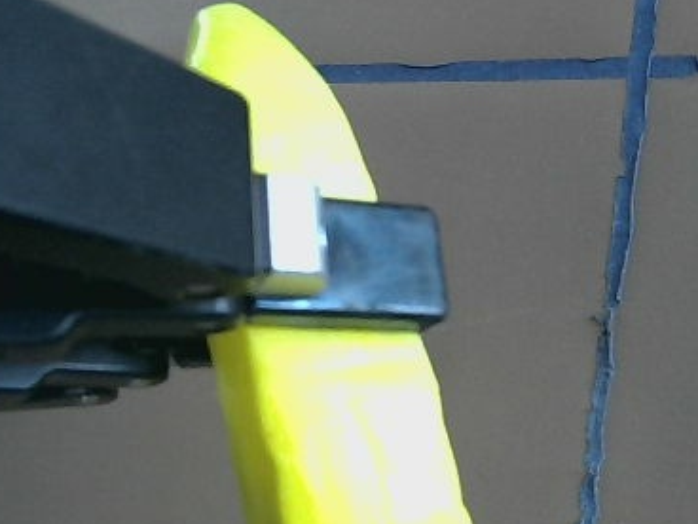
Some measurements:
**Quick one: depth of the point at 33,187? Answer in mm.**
Close to 100 mm.

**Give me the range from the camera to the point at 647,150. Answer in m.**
Maybe 0.371 m.

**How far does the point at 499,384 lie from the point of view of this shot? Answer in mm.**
380 mm, roughly.

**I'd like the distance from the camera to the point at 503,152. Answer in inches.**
I'd estimate 15.7 in.

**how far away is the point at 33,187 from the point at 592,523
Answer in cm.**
I get 30.8 cm.

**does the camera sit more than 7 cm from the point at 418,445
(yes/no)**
Yes

